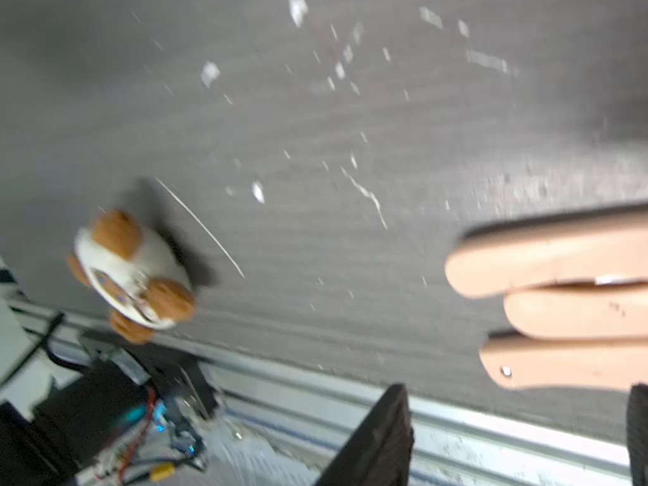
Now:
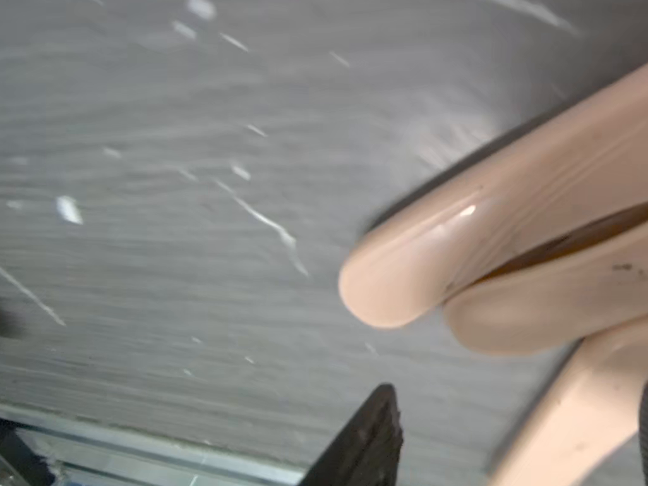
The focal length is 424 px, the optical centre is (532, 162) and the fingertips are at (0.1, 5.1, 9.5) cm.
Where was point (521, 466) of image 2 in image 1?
[520, 356]
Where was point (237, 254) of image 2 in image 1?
[349, 216]
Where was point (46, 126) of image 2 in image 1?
[253, 140]
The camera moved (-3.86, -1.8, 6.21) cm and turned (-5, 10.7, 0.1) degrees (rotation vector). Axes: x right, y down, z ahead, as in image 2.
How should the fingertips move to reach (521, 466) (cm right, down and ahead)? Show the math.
Same point in image 1: (520, 356)
Lens distortion: small
Without the rotation = (520, 356) rotated by (5, -10.7, -0.1) degrees = (442, 317)
Parallax in y = 317 - 466 = -149 px
Pixels from centre = 317 - 162 = 155 px
Depth = (focal length * move down - pixels from centre * move ahead) / parallax = (424 * (-1.8) - 155 * 6.21) / (-149) = (-763.2 - 962.55) / (-149) = -1725.75 / (-149) = 11.6 cm
Right of the camera: about -0.3 cm
Down from the camera: about 7.8 cm
Offset = (right, down, depth) - fingertips = (-0.3, 7.8, 11.6) - (0.1, 5.1, 9.5) = (-0.4, 2.7, 2.1) cm
Is that point where the fingertips would close? no
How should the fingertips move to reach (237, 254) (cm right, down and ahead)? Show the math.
Same point in image 1: (349, 216)
Lens distortion: small
Without the rotation = (349, 216) rotated by (5, -10.7, -0.1) degrees = (248, 183)
Parallax in y = 183 - 254 = -71 px
Pixels from centre = 183 - 162 = 21 px
Depth = (focal length * move down - pixels from centre * move ahead) / parallax = (424 * (-1.8) - 21 * 6.21) / (-71) = (-763.2 - 130.41) / (-71) = -893.61 / (-71) = 12.6 cm
Right of the camera: about -8.8 cm
Down from the camera: about 2.5 cm
Offset = (right, down, depth) - fingertips = (-8.8, 2.5, 12.6) - (0.1, 5.1, 9.5) = (-8.9, -2.6, 3.1) cm
Is that point where the fingertips would close? no
